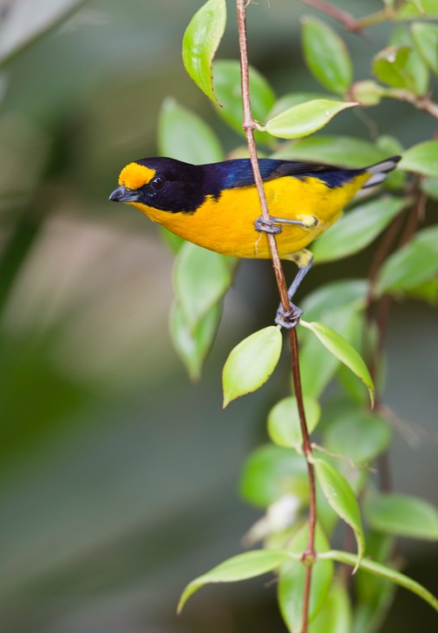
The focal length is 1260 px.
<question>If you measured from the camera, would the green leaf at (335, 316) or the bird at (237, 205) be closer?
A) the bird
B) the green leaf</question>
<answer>A) the bird</answer>
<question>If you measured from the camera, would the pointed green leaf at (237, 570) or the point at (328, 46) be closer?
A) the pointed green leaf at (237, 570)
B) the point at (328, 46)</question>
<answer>A) the pointed green leaf at (237, 570)</answer>
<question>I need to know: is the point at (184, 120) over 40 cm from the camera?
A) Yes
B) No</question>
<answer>A) Yes</answer>
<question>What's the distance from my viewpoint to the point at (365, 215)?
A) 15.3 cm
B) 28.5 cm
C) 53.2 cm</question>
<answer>C) 53.2 cm</answer>
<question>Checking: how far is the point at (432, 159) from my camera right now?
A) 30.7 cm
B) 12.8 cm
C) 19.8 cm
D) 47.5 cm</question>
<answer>D) 47.5 cm</answer>
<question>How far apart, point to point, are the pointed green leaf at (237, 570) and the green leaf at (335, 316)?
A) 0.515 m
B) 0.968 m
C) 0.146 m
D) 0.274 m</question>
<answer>C) 0.146 m</answer>
